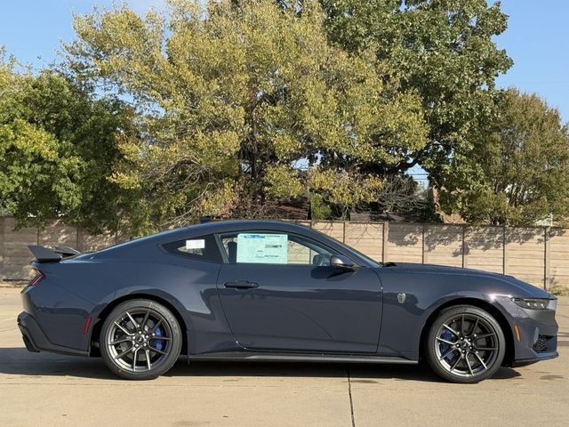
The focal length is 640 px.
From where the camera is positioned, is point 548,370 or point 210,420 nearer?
point 210,420

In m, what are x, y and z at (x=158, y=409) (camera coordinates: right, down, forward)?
(-1.01, 1.57, 5.14)

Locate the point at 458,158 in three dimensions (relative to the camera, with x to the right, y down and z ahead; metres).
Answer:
(5.05, -1.59, 18.64)

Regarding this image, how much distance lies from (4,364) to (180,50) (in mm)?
10297

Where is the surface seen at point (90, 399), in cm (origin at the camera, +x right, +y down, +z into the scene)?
(-165, 158, 544)

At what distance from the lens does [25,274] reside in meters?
18.9

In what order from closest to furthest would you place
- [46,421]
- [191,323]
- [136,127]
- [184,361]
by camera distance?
[46,421]
[191,323]
[184,361]
[136,127]

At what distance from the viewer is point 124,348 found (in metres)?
6.00

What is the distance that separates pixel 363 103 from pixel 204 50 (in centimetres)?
412

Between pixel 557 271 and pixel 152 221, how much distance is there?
1192cm

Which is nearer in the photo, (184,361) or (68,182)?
(184,361)

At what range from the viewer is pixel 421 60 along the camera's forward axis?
18.5 m

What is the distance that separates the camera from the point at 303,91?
15.8 metres

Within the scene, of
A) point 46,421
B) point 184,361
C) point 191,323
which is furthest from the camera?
point 184,361

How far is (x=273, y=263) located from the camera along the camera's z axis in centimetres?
609

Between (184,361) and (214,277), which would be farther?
(184,361)

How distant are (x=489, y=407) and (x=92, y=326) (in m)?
3.58

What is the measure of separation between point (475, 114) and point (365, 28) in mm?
4064

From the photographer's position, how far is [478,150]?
62.3ft

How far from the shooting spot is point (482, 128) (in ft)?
62.4

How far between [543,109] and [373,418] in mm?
16069

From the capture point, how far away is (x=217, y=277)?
6.01 meters

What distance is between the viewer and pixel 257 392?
224 inches
